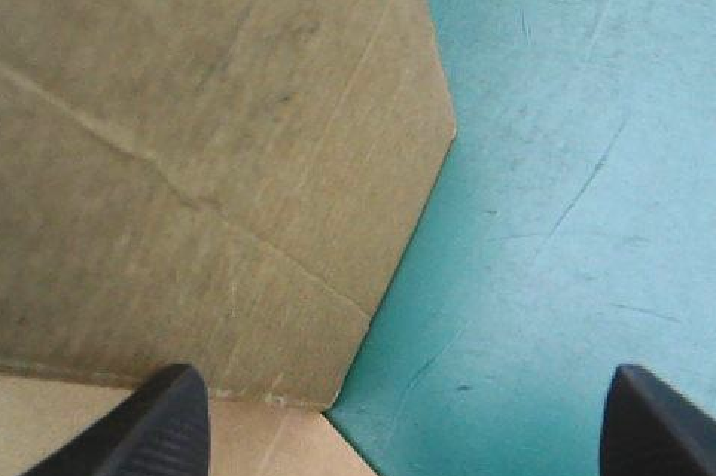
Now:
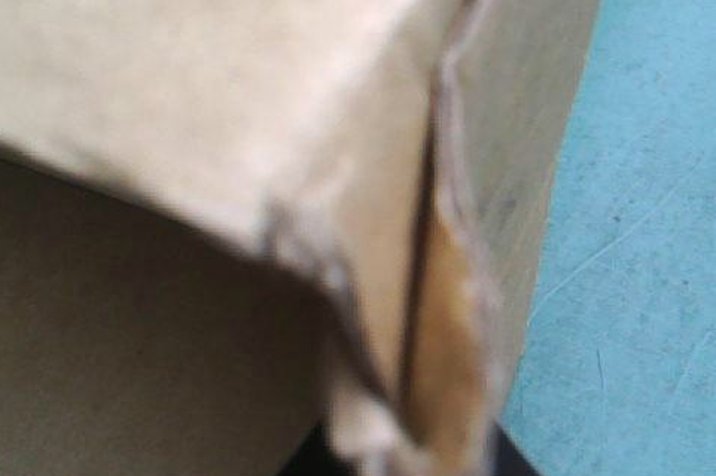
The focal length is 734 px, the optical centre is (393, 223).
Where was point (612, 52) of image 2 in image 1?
out of view
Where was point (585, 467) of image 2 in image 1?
[513, 114]
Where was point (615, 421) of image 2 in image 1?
[539, 71]
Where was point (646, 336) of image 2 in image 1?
out of view
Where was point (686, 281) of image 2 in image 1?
out of view
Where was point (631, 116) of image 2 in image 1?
out of view
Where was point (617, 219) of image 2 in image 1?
out of view
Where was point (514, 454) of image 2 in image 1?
on the gripper
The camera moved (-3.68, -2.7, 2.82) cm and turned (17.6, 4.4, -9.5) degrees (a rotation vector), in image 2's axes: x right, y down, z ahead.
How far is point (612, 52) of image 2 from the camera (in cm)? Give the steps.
Same point in image 1: out of view, so can't triangulate
Estimated depth ≈ 30.2 cm
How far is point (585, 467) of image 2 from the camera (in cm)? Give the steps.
Same point in image 1: (513, 114)
Lens distortion: small
Corrected for the turn = (513, 114) rotated by (-17.6, -4.4, 9.5) degrees = (454, 357)
Shift in x = 454 - 585 = -131 px
Pixels from centre = 454 - 393 = 61 px
Depth = (focal length * move right - pixels from centre * move ahead) / shift = (734 * (-3.68) - 61 * 2.82) / (-131) = (-2701.12 - 172.02) / (-131) = -2873.14 / (-131) = 21.9 cm
